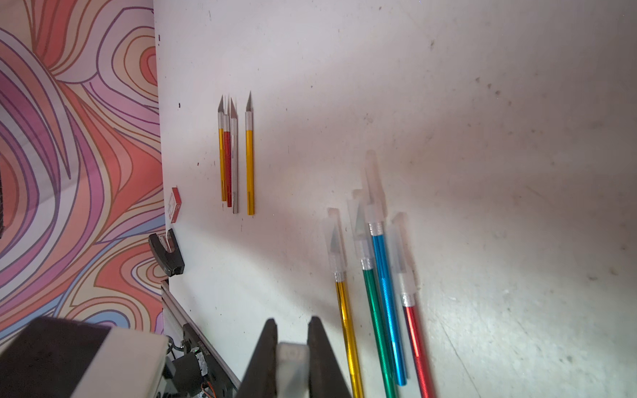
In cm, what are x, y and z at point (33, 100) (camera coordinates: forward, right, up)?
(43.4, -58.2, 18.8)

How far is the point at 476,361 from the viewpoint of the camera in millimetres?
146

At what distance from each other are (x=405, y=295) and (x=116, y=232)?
0.675 m

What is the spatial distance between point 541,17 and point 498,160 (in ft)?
0.197

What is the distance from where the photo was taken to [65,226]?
0.485m

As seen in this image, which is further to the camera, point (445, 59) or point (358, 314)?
point (358, 314)

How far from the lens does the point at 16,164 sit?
0.424m

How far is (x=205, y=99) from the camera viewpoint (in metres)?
0.363

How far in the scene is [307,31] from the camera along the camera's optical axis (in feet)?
0.688

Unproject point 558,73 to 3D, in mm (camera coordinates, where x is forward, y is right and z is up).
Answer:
(115, 103, 51)

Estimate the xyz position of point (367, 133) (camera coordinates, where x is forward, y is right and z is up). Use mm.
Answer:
(179, 34, 45)

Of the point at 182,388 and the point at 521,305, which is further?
the point at 182,388

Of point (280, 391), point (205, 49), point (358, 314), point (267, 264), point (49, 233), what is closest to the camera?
point (280, 391)

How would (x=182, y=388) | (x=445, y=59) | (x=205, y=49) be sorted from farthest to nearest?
(x=182, y=388), (x=205, y=49), (x=445, y=59)

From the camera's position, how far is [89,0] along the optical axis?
1.582 feet

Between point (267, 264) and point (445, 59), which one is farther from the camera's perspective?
point (267, 264)

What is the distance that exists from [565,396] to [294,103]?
9.39 inches

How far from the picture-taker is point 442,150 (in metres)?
0.148

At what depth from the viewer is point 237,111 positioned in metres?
0.300

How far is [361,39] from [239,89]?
0.177 meters

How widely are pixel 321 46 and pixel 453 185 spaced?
0.478 ft

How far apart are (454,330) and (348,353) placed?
0.085 m

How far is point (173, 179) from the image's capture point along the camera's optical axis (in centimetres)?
50.2
